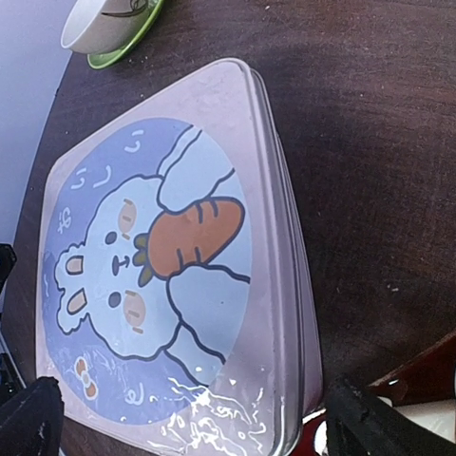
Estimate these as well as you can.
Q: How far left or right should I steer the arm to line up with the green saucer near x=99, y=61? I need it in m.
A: left: 0.107
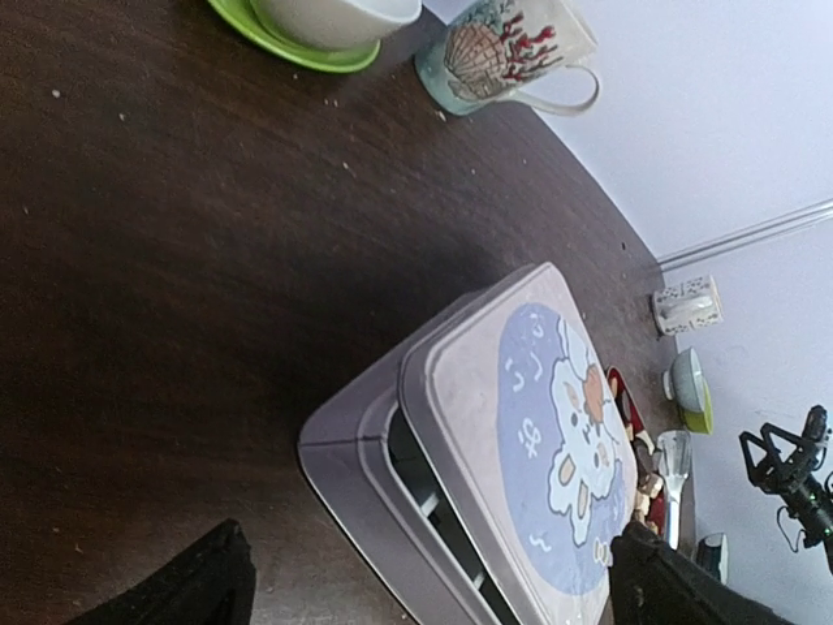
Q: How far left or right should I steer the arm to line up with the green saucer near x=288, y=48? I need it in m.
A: left: 0.085
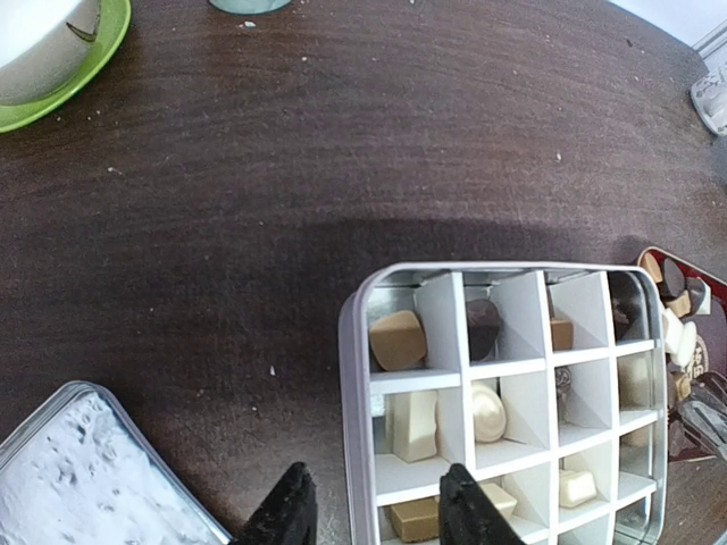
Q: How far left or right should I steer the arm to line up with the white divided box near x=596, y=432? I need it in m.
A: right: 0.118
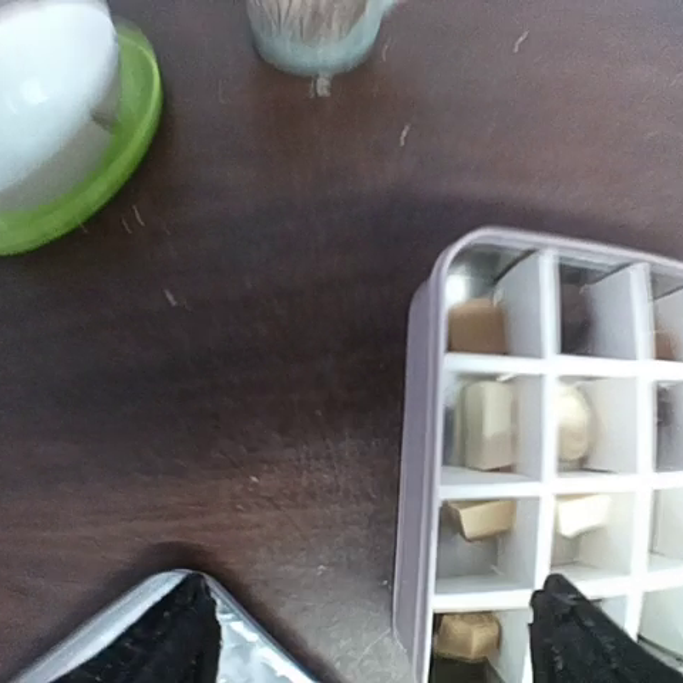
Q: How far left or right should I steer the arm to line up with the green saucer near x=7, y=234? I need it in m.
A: left: 0.181
